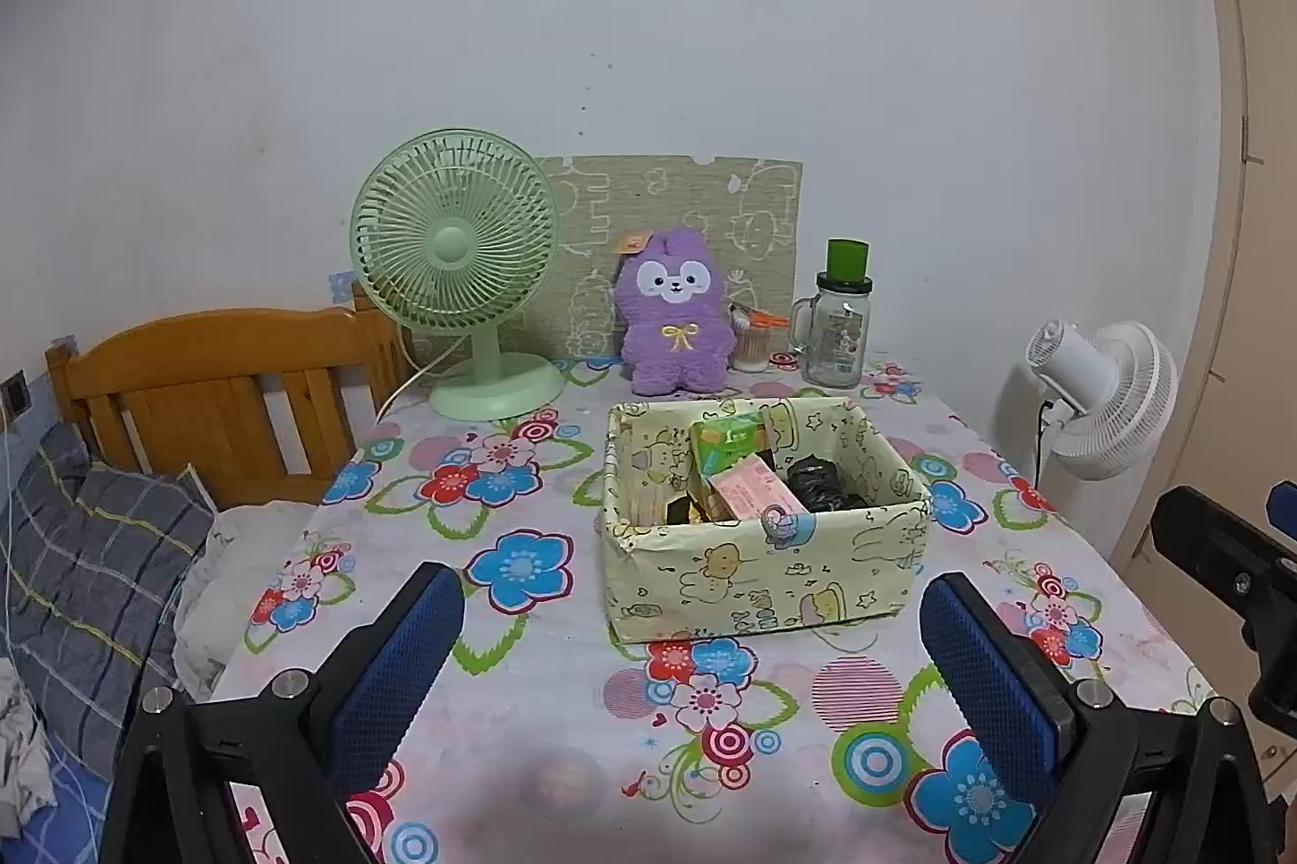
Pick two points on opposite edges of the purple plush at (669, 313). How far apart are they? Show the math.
Actual size ≈ 12.3 cm
Endpoints: (625, 319), (723, 306)
Apparent size = sqrt((723 - 625)^2 + (319 - 306)^2) = 99 px
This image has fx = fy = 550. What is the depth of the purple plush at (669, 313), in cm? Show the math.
Depth = focal length * actual size / apparent size = 550 * 12.3 / 99 = 68.3 cm
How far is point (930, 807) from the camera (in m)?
0.22
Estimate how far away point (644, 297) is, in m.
0.66
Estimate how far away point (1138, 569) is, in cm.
106.0
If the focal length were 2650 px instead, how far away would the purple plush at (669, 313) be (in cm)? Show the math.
Depth = focal length * actual size / apparent size = 2650 * 12.3 / 99 = 329.2 cm
